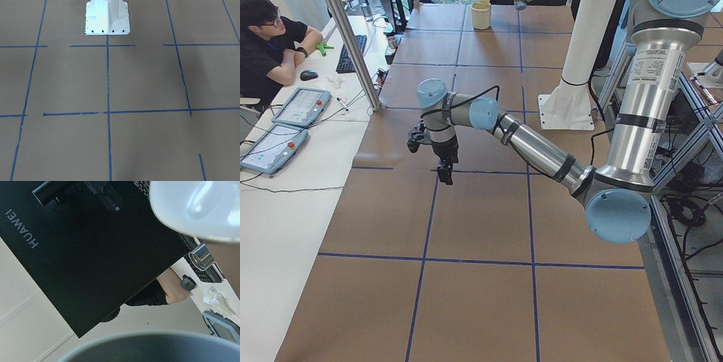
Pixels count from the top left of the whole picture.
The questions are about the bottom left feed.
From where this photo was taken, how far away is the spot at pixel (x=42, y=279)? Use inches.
26.5 inches
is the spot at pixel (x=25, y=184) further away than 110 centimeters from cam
no
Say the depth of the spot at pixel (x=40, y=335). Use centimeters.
250.9 centimeters
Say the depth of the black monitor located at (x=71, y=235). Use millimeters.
698 millimeters
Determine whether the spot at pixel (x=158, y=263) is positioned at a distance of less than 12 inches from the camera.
no
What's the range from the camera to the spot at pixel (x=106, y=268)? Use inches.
27.0 inches
